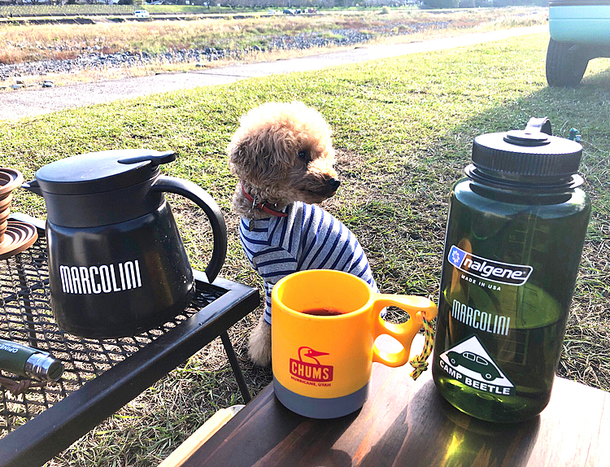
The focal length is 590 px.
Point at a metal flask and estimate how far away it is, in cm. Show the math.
Location: (119, 241)
Endpoints: (105, 151), (132, 333)
Apparent span = sqrt((132 - 105)**2 + (333 - 151)**2) = 184 px
Actual span ~ 14.5 cm
Distance = focal length * actual span / apparent span = 590 * 14.5 / 184 = 46.5 cm
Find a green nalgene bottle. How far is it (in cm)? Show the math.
Location: (508, 272)
Endpoints: (486, 419), (535, 119)
Apparent span = sqrt((535 - 486)**2 + (419 - 119)**2) = 304 px
Actual span ~ 19.6 cm
Distance = focal length * actual span / apparent span = 590 * 19.6 / 304 = 38.0 cm
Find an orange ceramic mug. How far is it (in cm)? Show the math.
Location: (334, 339)
Endpoints: (276, 394), (385, 294)
Apparent span = sqrt((385 - 276)**2 + (394 - 294)**2) = 148 px
Actual span ~ 10.3 cm
Distance = focal length * actual span / apparent span = 590 * 10.3 / 148 = 41.1 cm
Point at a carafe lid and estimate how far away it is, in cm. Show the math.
Location: (101, 170)
Endpoints: (37, 180), (174, 159)
Apparent span = sqrt((174 - 37)**2 + (180 - 159)**2) = 139 px
Actual span ~ 10.6 cm
Distance = focal length * actual span / apparent span = 590 * 10.6 / 139 = 45.0 cm
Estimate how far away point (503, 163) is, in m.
0.357
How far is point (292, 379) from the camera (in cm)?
41.1
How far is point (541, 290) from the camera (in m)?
0.375
